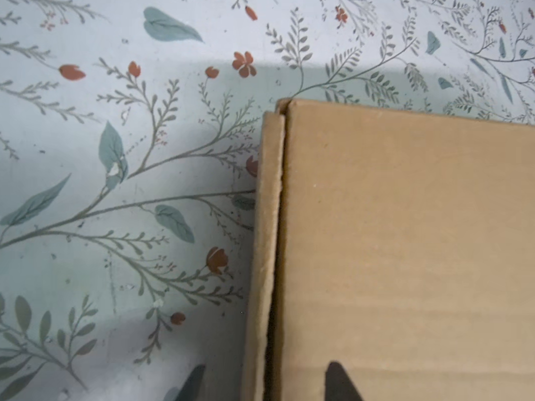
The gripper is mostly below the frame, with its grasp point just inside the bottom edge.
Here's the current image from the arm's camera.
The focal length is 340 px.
In a straight line, how far is the cardboard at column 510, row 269 from the fingertips (centimeters)? Answer in a sentence. The straight-line distance between the gripper tips and the cardboard is 11.7 cm.
